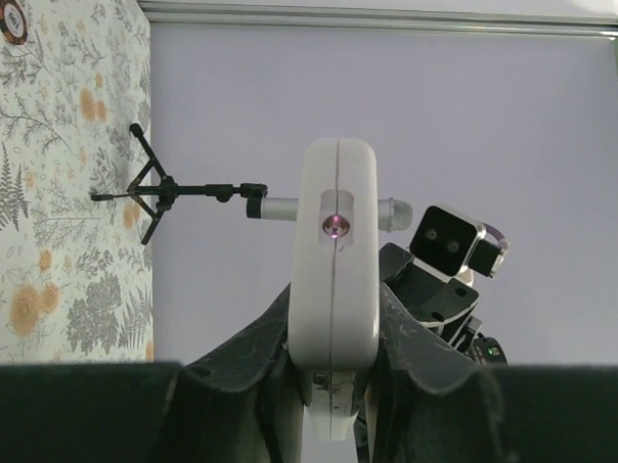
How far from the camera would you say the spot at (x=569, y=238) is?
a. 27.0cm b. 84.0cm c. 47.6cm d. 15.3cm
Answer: b
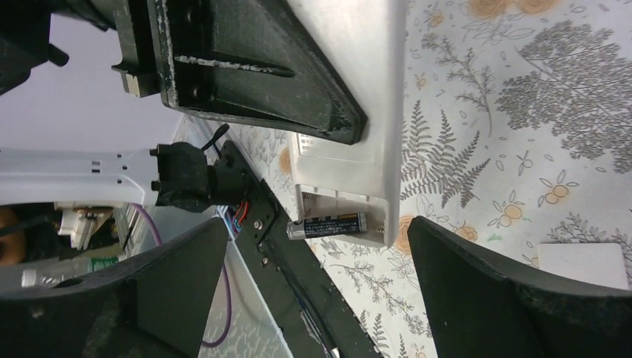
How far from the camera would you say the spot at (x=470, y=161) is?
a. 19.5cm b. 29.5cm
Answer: b
